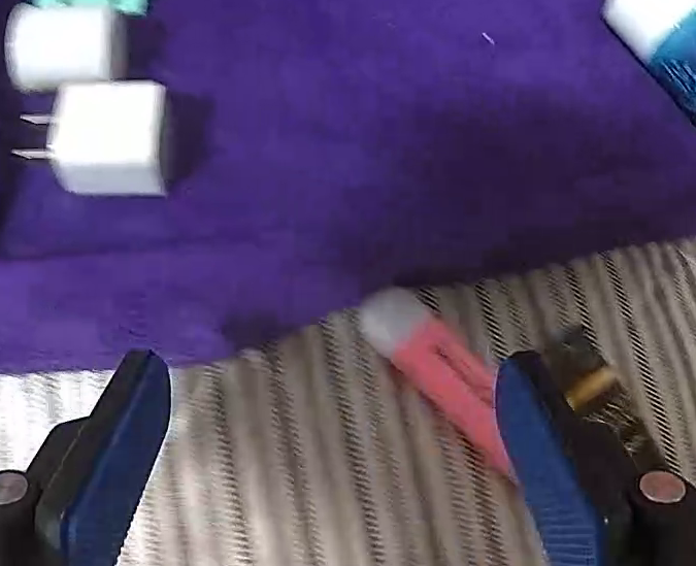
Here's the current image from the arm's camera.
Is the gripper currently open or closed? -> The gripper is open.
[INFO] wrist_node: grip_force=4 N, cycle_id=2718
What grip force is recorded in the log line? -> 4 N
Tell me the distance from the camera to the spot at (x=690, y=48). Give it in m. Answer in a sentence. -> The spot at (x=690, y=48) has a depth from the camera of 0.197 metres.
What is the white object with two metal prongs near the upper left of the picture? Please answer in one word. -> Charger
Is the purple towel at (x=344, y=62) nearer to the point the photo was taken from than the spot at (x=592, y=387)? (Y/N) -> N
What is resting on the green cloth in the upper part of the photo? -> The cloth there is purple rather than green, and white objects, including one with two metal prongs, are resting on it.
